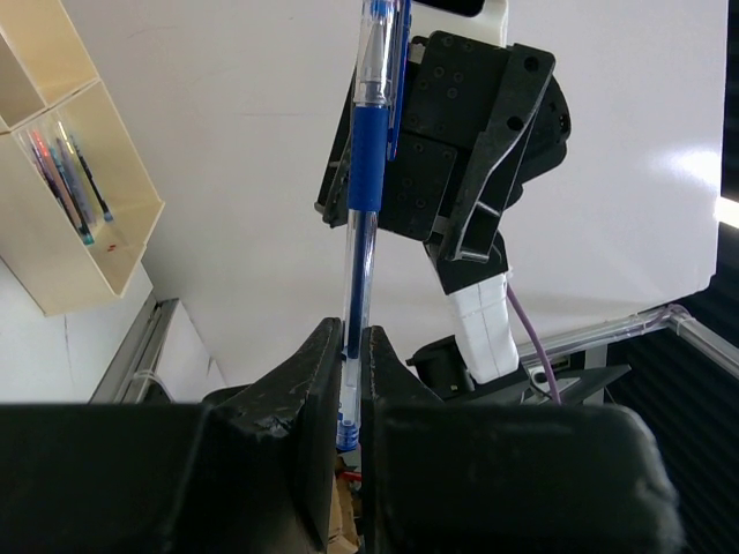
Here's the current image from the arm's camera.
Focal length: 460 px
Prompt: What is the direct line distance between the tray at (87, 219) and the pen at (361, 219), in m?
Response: 0.531 m

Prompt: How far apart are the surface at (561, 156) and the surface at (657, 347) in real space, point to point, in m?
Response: 2.231 m

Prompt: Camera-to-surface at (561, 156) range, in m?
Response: 0.323 m

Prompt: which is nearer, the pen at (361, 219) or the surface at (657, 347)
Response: The pen at (361, 219)

